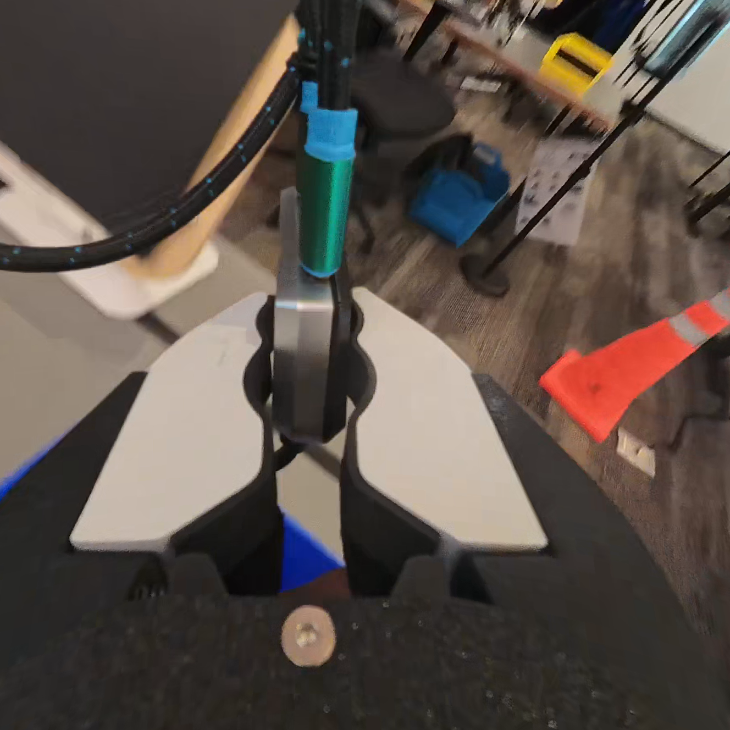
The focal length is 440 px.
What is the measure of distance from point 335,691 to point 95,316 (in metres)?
0.482

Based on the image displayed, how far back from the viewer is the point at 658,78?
1.366m

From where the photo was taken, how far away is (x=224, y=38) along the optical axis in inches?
11.58

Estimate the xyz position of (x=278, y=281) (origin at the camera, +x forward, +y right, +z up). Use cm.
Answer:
(10.0, -2.1, 2.0)

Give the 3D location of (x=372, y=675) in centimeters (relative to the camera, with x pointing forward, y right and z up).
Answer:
(4.9, 0.0, -3.2)

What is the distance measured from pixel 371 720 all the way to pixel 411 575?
18 millimetres

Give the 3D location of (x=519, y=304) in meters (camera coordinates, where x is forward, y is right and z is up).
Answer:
(2.045, 0.668, 0.281)

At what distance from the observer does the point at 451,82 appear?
3.344m

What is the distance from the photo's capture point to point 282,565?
1.133ft

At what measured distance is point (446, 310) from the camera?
180.4 cm

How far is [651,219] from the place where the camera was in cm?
339.4

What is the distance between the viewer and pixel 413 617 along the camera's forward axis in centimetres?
5.5

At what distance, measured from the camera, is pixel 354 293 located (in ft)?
0.395

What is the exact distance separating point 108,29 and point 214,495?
0.404 meters

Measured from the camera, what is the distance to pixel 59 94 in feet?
1.024
